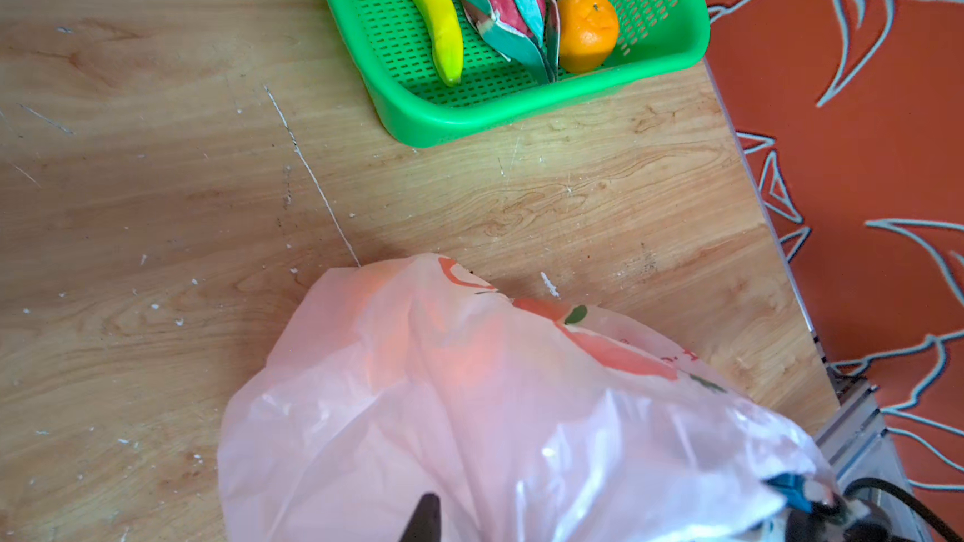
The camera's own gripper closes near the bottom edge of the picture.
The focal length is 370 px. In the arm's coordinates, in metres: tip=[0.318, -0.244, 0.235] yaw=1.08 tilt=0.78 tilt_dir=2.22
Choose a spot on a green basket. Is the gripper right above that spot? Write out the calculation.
Green basket: pixel (510, 113)
Where the gripper would land: (472, 513)
Error right in the image ≈ 0.077 m
Error up in the image ≈ 0.215 m
Image right, in the arm's axes = (cos(yaw), sin(yaw)) = (cos(1.08), sin(1.08)) = (0.471, 0.882)
Image up, in the arm's axes = (-sin(yaw), cos(yaw)) = (-0.882, 0.471)
Move = error right * image right + error up * image up = 0.077 * (0.471, 0.882) + 0.215 * (-0.882, 0.471) = (-0.153, 0.169) m
Target = tip + move = (0.318, -0.244) + (-0.153, 0.169) = (0.165, -0.075) m
Length of the move = sqrt((-0.153)^2 + 0.169^2) = 0.228 m
Lined up (within 0.02 m)? 0.228 >= 0.02, so no
